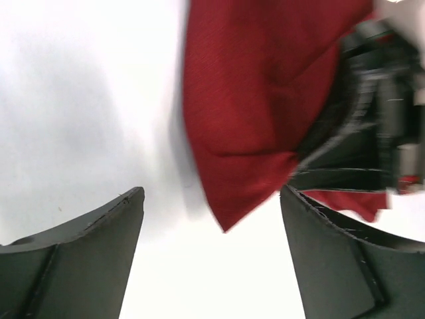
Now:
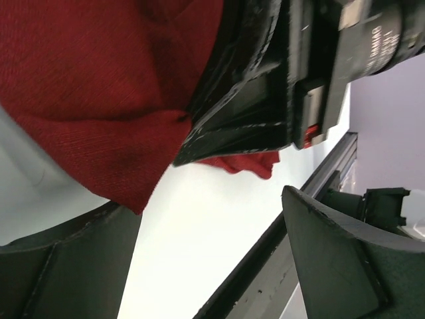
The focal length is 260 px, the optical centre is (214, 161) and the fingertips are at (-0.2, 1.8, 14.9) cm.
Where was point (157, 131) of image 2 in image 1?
[269, 164]
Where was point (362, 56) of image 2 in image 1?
out of view
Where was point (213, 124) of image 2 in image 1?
[317, 164]
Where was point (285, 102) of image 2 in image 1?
[378, 153]
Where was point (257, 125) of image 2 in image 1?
[355, 169]
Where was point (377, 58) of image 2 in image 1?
out of view
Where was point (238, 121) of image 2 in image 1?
[338, 164]
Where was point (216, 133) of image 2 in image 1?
[319, 171]
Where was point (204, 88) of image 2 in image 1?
[311, 135]
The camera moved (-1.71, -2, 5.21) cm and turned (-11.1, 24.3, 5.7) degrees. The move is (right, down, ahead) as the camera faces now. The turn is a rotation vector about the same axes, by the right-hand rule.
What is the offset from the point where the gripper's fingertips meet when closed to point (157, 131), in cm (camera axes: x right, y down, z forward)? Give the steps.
Match in image 1: (269, 164)
Lens distortion: small
Corrected for the turn = (269, 164) rotated by (11.1, -24.3, -5.7) degrees = (154, 112)
Shift in y = 112 - 131 = -19 px
Pixels from centre = 112 - 161 = -49 px
Depth = (focal length × move down - pixels from centre × move ahead) / shift = (260 × (-2) - (-49) × 5.21) / (-19) = (-520 - (-255.29)) / (-19) = -264.71 / (-19) = 13.9 cm
Right of the camera = (x - centre x) × depth / focal length = (157 - 214) × 13.9 / 260 = -3.0 cm
Down from the camera = (y - centre y) × depth / focal length = (131 - 161) × 13.9 / 260 = -1.6 cm
From the fingertips = (right, down, depth) - fingertips = (-3.0, -1.6, 13.9) - (-0.2, 1.8, 14.9) = (-2.8, -3.4, -1.0) cm
Would the fingertips close on that exact spot? no
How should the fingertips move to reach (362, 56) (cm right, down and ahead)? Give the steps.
Match in image 1: out of view, so can't triangulate
Depth by eye ≈ 13.1 cm
Right of the camera = (x - centre x) × depth / focal length = (362 - 214) × 13.1 / 260 = 7.5 cm
Down from the camera = (y - centre y) × depth / focal length = (56 - 161) × 13.1 / 260 = -5.3 cm
From the fingertips = (right, down, depth) - fingertips = (7.5, -5.3, 13.1) - (-0.2, 1.8, 14.9) = (7.7, -7.1, -1.8) cm
Would the fingertips close on that exact spot? no
